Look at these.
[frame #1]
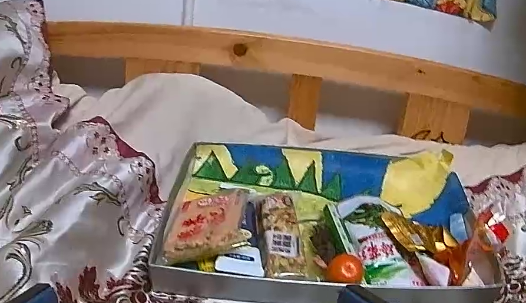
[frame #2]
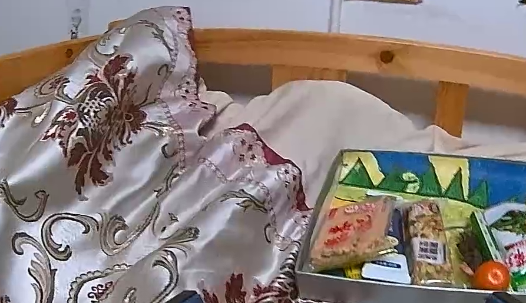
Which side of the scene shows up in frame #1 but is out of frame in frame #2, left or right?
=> right
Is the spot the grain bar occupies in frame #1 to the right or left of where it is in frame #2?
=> left
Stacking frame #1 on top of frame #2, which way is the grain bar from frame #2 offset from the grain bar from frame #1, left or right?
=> right
